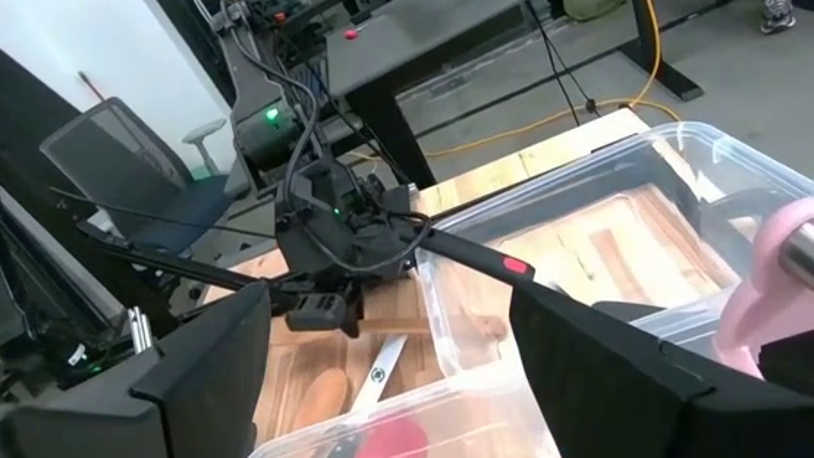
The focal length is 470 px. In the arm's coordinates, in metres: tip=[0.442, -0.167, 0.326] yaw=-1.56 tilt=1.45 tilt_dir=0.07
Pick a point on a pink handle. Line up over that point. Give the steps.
Pink handle: at (766, 314)
Spot straight below the gripper: below the image
Offset right in the image ≈ 0.108 m
Offset up in the image ≈ 0.050 m
Image right, in the arm's axes = (cos(yaw), sin(yaw)) = (cos(-1.56), sin(-1.56)) = (0.011, -1.000)
Image up, in the arm's axes = (-sin(yaw), cos(yaw)) = (1.000, 0.011)
Move = offset right * image right + offset up * image up = 0.108 * (0.011, -1.000) + 0.050 * (1.000, 0.011) = (0.051, -0.107) m
New position = tip + move = (0.442, -0.167) + (0.051, -0.107) = (0.493, -0.274) m
Distance to move = sqrt(0.051^2 + (-0.107)^2) = 0.119 m
Lined up already (within 0.02 m)? 0.119 >= 0.02, so no
